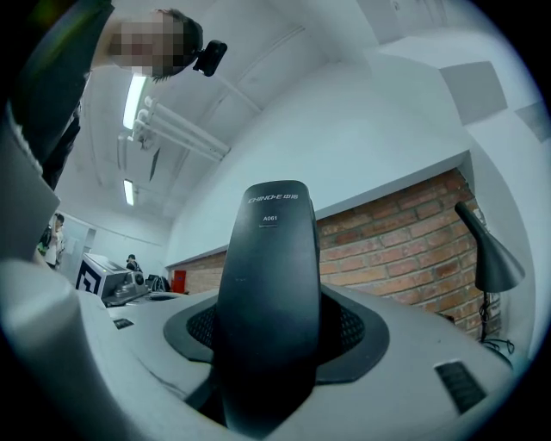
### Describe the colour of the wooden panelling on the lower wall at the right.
It's reddish-brown brick, not wood

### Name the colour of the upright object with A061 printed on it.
Black

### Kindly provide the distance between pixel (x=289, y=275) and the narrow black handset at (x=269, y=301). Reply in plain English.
That's roughly 1.9 centimeters.

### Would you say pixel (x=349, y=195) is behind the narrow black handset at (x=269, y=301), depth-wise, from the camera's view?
yes

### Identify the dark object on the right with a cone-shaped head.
A desk lamp

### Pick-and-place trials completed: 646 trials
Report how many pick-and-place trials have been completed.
646 trials have been completed.

